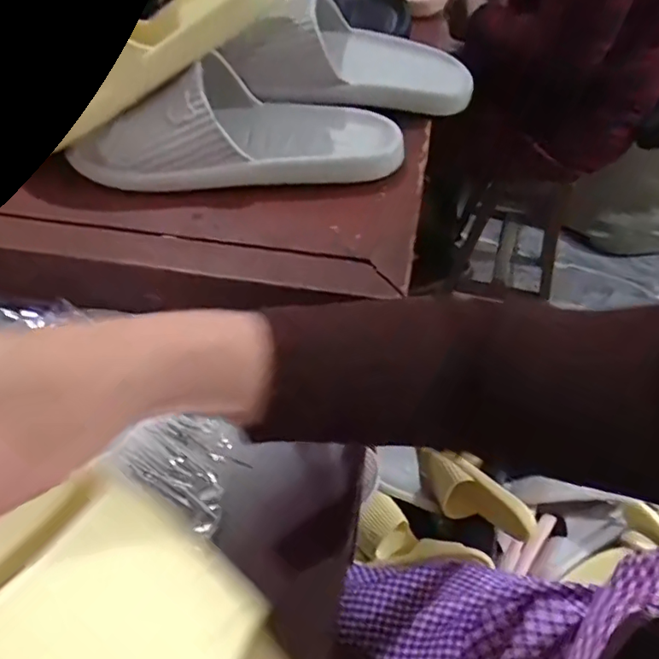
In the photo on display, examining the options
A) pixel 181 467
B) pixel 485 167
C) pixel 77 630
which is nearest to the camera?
pixel 77 630

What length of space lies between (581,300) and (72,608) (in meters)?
1.605

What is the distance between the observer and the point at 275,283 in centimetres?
38.0

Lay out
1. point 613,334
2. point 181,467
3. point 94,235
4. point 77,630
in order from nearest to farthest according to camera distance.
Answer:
point 77,630, point 613,334, point 181,467, point 94,235

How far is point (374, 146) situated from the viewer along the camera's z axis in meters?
0.445

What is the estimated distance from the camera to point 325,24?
50.3cm

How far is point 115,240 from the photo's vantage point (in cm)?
40.2

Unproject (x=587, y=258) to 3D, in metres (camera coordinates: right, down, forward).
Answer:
(0.774, -0.214, 1.638)

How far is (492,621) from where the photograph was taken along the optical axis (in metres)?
0.444

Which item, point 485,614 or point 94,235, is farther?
point 485,614

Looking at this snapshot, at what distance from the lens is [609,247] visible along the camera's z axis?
64.38 inches

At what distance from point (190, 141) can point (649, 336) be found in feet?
1.100

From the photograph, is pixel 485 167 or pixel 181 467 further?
pixel 485 167

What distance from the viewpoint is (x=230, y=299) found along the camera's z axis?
1.271 feet

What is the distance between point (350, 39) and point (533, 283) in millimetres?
1258

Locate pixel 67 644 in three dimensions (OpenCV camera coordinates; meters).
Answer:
(-0.086, 0.104, 0.179)

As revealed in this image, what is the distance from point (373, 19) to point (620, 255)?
135.3cm

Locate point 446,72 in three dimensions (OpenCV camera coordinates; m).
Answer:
(0.114, -0.250, 0.531)

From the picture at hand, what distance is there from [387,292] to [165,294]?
0.162 m

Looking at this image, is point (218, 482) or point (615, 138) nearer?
point (218, 482)

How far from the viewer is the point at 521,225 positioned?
151.4cm

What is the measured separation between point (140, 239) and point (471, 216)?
4.108 feet

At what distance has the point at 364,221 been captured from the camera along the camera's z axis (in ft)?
1.360
